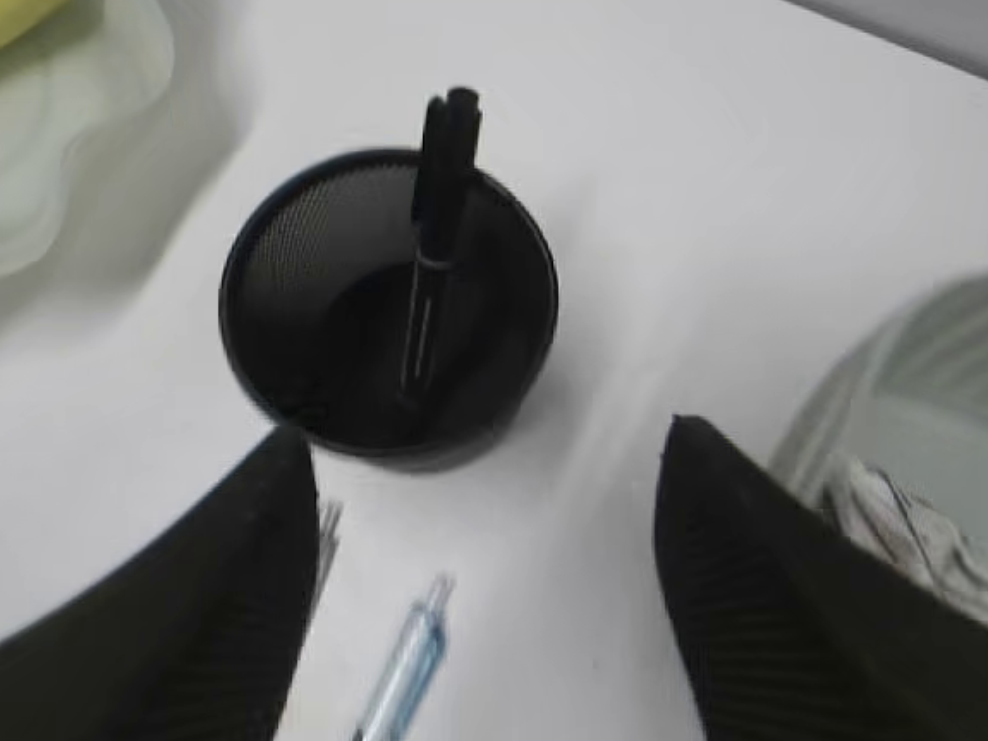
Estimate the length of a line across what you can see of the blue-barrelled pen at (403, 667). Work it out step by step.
Actual size ~ 1.6 cm
Opposite edges: (387, 660), (432, 680)
Size in the image = sqrt((432 - 387)**2 + (680 - 660)**2) = 49 px
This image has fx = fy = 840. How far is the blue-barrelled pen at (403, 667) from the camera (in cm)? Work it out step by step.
Distance = focal length * actual size / size in the image = 840 * 1.6 / 49 = 27.4 cm
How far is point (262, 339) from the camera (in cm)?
21.3
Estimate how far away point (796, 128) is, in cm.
31.9
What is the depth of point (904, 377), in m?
0.28
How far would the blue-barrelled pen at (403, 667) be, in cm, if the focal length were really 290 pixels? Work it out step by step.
Distance = focal length * actual size / size in the image = 290 * 1.6 / 49 = 9.5 cm
